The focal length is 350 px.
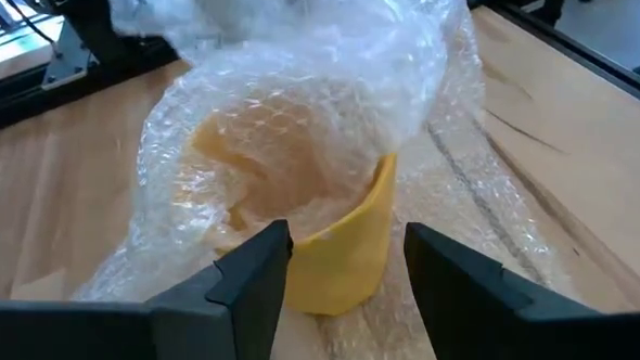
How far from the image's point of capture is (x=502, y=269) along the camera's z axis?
0.244 feet

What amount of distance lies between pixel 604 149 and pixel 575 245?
75 mm

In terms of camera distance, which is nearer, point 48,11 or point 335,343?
point 335,343

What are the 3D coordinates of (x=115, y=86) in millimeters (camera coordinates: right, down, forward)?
(-232, -106, 391)

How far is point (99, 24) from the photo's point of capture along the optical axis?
0.346 m

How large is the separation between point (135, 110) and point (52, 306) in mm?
368

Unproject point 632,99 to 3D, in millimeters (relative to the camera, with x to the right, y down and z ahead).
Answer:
(212, -55, 238)

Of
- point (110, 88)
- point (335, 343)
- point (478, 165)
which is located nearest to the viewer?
point (335, 343)

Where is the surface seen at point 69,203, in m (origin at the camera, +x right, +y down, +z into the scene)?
(-0.210, 0.020, 0.289)

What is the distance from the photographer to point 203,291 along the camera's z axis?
63 millimetres

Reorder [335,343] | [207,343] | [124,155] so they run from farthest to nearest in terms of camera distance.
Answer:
[124,155] → [335,343] → [207,343]

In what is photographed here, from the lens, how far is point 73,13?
1.088 feet

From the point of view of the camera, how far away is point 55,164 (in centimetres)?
32.6

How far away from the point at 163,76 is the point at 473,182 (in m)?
0.335

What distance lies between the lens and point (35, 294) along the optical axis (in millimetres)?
240

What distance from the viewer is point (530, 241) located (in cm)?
19.5

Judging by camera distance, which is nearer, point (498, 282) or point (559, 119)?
point (498, 282)

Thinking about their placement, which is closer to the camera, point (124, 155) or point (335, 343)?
point (335, 343)

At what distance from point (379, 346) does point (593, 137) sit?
0.191m

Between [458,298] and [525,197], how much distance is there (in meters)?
0.166

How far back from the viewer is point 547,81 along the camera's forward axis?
26.4 centimetres

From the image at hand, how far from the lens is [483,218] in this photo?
0.685 ft

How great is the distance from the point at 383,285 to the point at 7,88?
18.87 inches
